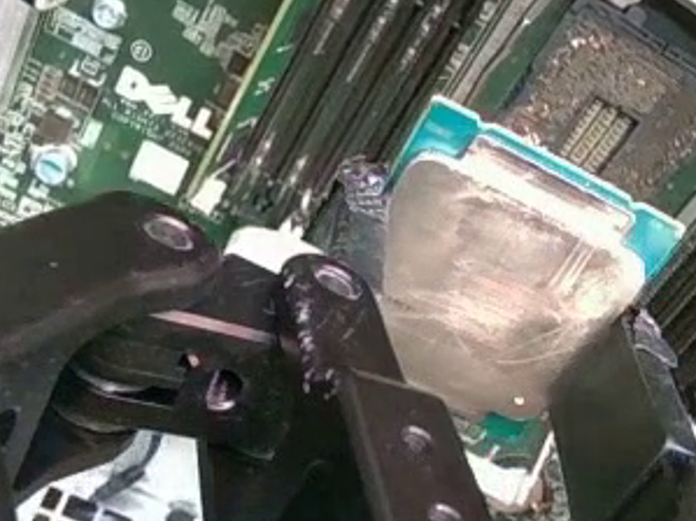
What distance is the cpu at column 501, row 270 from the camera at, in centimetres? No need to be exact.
Approximately 14 centimetres
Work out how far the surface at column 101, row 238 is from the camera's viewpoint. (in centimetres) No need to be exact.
Approximately 10 centimetres
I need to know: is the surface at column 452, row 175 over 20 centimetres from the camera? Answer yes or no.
No
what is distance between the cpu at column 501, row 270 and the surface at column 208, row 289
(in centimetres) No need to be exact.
Approximately 5 centimetres
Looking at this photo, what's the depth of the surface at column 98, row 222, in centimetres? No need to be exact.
Approximately 10 centimetres
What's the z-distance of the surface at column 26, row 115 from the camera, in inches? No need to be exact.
Approximately 10 inches
